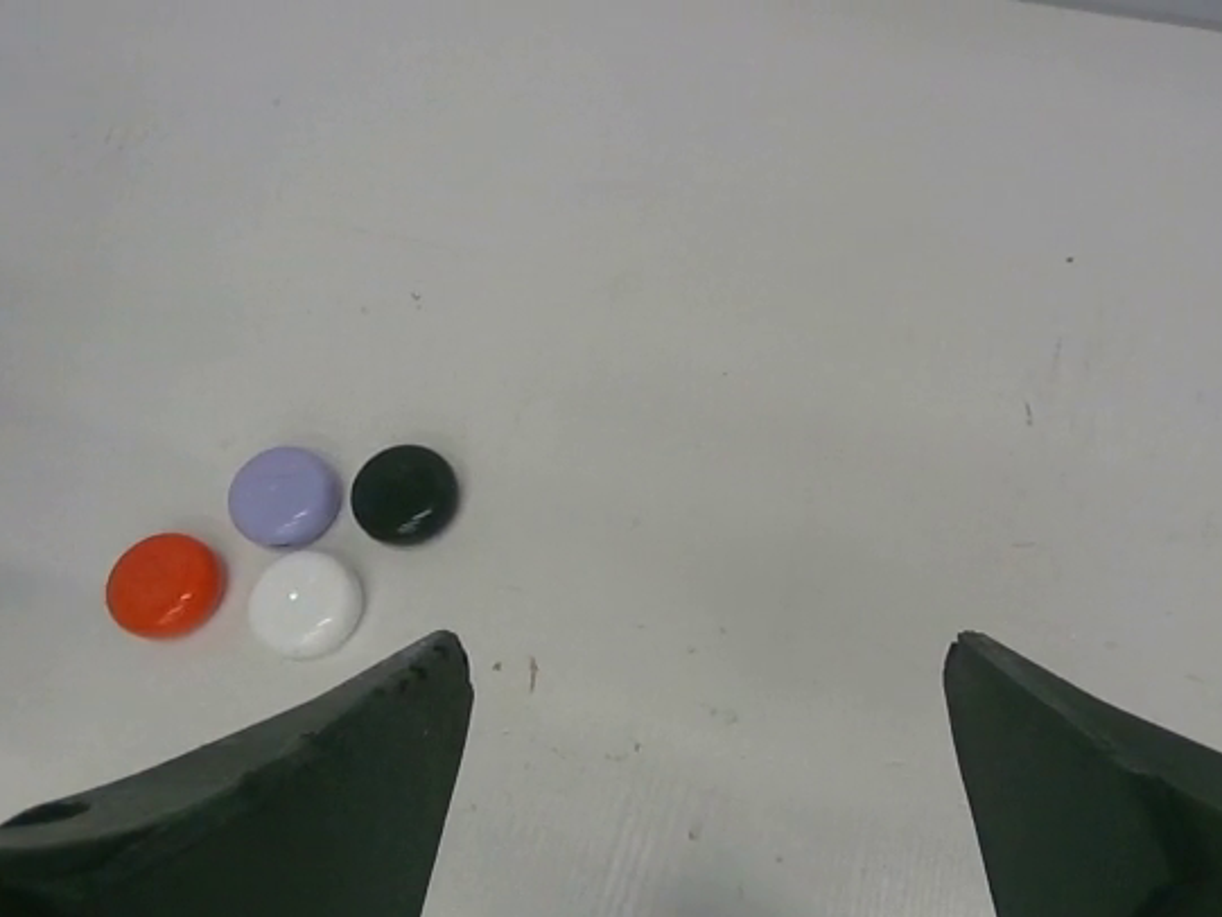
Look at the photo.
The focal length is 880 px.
Judging by the image, how wide do you think the white disc at <303, 608> is (centimetres)? No need to be exact. -> 5 centimetres
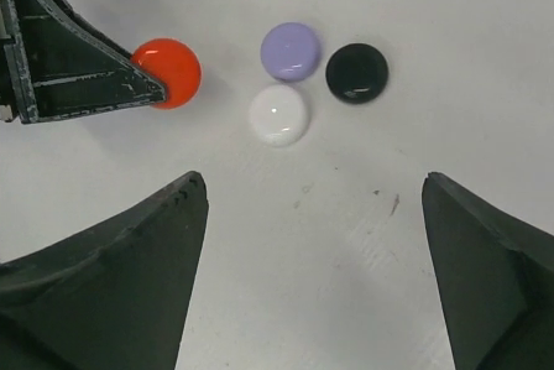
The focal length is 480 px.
Judging by the image, how wide do you think the black disc at <357, 69> is (centimetres)? No need to be exact. -> 5 centimetres
